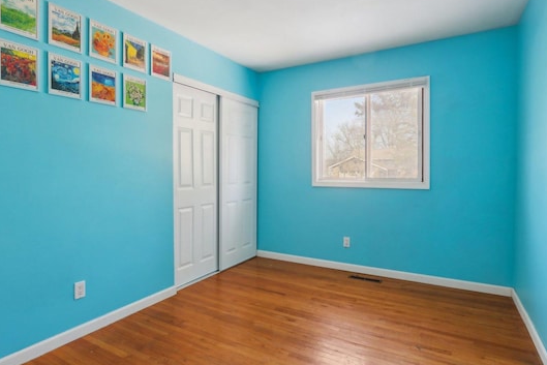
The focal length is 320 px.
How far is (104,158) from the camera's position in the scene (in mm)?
2456

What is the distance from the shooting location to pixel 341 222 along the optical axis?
12.7ft

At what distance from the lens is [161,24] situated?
2856 mm

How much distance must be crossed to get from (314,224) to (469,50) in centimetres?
247

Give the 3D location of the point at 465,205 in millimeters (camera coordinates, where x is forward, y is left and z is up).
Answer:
(3241, -1893, -220)

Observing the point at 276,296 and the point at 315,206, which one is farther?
the point at 315,206

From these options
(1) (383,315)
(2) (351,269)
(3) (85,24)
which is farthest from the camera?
(2) (351,269)

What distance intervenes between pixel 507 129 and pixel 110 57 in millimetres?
3539

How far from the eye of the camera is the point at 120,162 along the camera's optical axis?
2.57 metres

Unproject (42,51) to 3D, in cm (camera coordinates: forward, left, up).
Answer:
(205, 153, 87)

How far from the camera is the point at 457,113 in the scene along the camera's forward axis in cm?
324

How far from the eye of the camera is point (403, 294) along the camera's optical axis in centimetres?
317

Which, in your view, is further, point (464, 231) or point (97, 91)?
point (464, 231)

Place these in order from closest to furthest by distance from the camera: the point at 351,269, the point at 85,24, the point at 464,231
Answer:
the point at 85,24
the point at 464,231
the point at 351,269

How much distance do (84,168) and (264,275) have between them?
2.21 metres

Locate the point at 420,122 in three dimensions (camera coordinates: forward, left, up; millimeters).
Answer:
(3426, -1547, 638)

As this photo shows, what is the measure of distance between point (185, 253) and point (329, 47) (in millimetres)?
2679

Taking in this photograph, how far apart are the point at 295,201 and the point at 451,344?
2.29m

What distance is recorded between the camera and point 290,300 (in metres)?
3.01

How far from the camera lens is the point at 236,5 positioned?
255 centimetres

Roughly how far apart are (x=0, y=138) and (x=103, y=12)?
4.03 feet

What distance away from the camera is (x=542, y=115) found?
2189mm

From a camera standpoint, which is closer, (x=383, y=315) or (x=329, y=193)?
(x=383, y=315)
